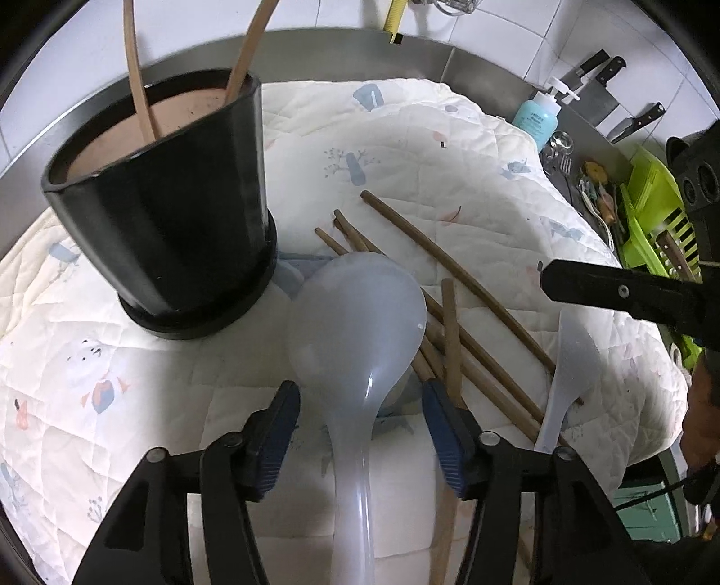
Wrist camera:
How far off is the blue soap bottle located at x=540, y=117 from whoever took this picture?
Answer:
28.3 cm
How far off is the white rice paddle located at x=569, y=364 from whoever took this picture?
Answer:
16.4 cm
How far off is the black utensil pot located at x=166, y=211 from whoever took this picture?
Answer:
7.0 cm
How far off is the translucent white ladle located at x=360, y=315 from whoever took this picture?
Answer:
12.1 cm
How far off is the spot at x=472, y=422 from whoever took this picture?
Answer:
8.6 cm
How far off is the quilted cloth located at x=428, y=148 from whoever took this picture?
Answer:
25.9 cm
Distance of the white rice paddle located at x=569, y=364 relative to the translucent white ladle located at x=360, y=315?
Answer:
16.8 cm
distance camera the spot at x=445, y=397
Answer:
10.2 cm
